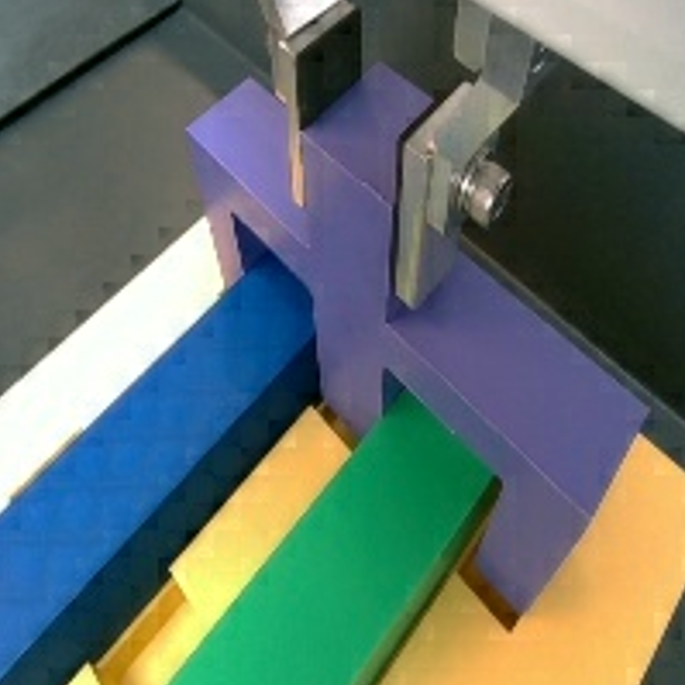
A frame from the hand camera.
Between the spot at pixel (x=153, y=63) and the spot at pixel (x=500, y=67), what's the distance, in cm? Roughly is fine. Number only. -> 38
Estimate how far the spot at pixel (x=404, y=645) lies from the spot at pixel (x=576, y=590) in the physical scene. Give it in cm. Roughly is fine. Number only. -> 6
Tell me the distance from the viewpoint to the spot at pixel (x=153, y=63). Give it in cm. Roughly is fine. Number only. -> 42
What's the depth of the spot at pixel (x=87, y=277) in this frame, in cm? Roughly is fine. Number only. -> 32
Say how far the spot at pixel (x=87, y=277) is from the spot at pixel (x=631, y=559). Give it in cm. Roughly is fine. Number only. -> 30
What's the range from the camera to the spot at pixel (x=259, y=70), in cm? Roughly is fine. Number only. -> 41
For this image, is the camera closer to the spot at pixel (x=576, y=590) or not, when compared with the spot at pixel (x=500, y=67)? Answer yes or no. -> No.
